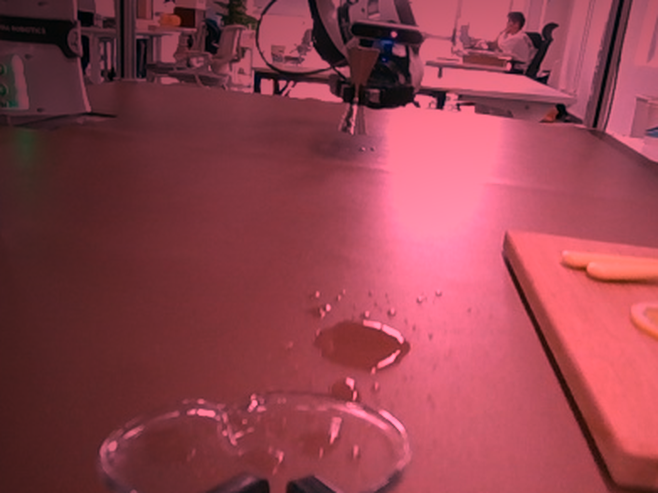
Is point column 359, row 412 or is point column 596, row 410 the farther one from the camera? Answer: point column 596, row 410
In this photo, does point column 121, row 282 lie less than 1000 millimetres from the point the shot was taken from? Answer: Yes.
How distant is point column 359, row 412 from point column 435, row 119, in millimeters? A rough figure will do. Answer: 1365
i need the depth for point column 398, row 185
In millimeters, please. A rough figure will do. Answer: 787
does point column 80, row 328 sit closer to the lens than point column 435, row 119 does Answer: Yes.
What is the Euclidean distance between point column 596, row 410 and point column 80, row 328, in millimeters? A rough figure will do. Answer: 278
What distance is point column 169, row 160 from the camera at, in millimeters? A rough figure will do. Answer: 813
